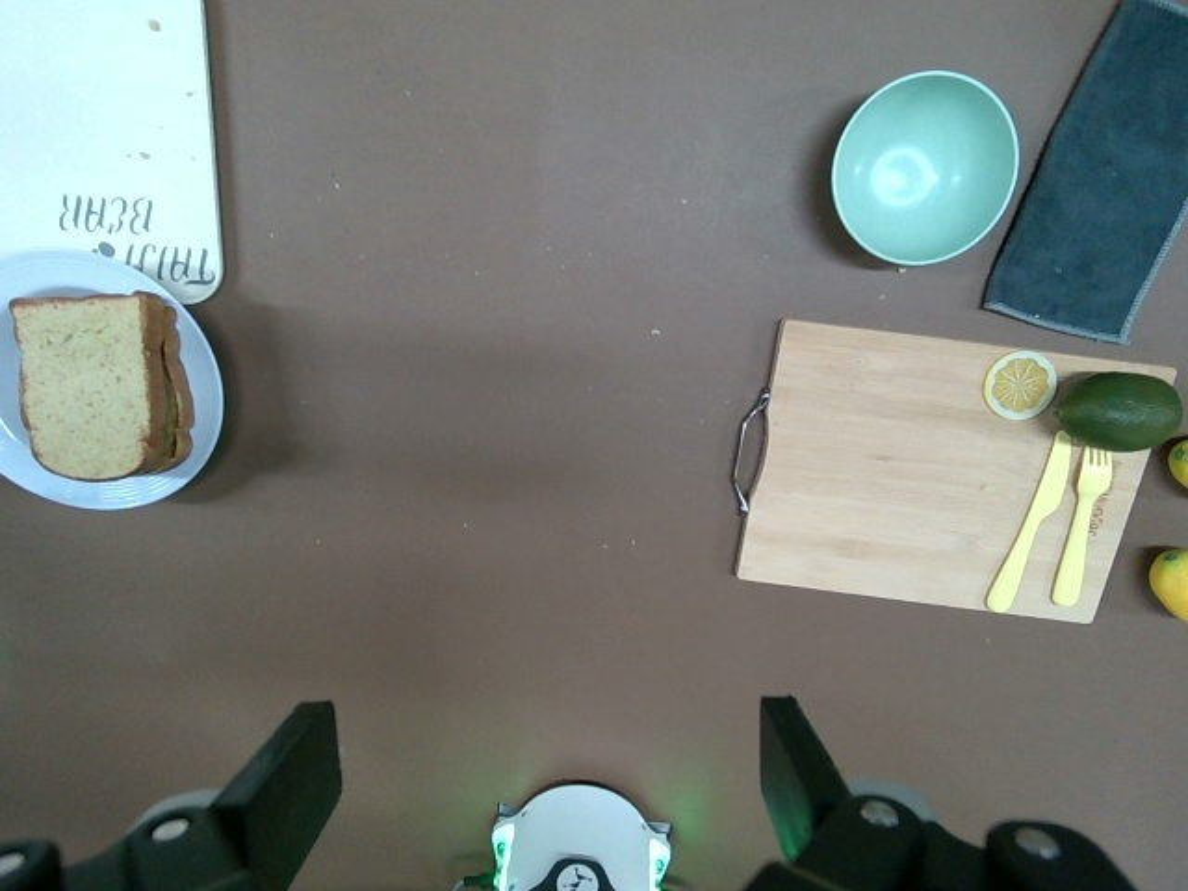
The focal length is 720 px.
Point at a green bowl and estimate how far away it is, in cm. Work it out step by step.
Location: (925, 158)
Opposite edges: (925, 71), (925, 264)
Apparent span = 264 - 71 = 193 px
Actual span ~ 13.6 cm
Distance = focal length * actual span / apparent span = 720 * 13.6 / 193 = 50.7 cm
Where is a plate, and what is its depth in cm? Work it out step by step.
Location: (39, 273)
Opposite edges: (112, 260), (112, 509)
Apparent span = 509 - 260 = 249 px
Actual span ~ 22.4 cm
Distance = focal length * actual span / apparent span = 720 * 22.4 / 249 = 64.8 cm
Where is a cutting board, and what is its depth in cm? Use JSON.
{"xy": [893, 490], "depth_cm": 63.0}
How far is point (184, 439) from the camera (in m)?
0.612
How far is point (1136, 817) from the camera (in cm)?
71.5
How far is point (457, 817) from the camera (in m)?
0.766
